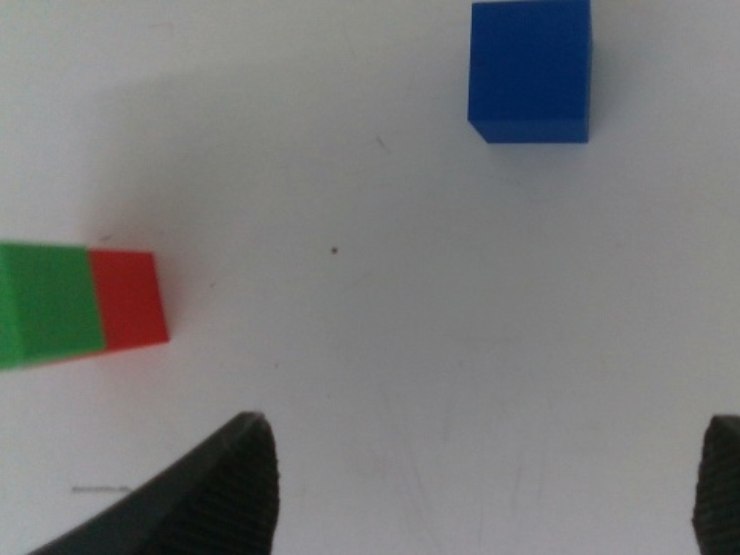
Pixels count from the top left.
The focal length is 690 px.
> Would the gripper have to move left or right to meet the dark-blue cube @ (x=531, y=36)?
Right
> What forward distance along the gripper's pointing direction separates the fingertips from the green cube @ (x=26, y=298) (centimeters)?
Around 16.2 centimeters
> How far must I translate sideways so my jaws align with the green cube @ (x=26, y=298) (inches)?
7.0 inches left
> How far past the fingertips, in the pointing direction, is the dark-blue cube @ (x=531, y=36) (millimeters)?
Around 204 millimeters
